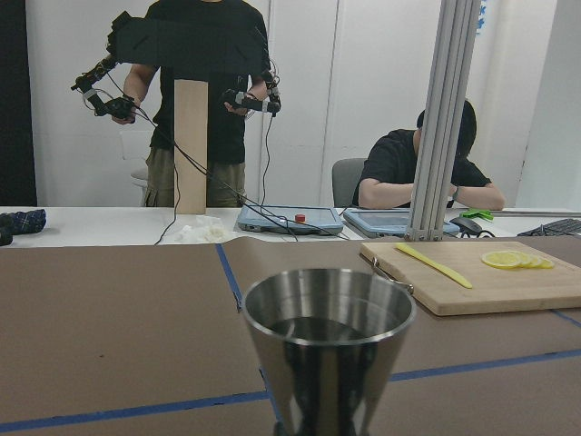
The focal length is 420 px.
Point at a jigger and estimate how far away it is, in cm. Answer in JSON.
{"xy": [327, 349], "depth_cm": 17.8}
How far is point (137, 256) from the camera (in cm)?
64.6
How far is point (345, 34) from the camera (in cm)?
260.0
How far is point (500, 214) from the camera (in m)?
1.594
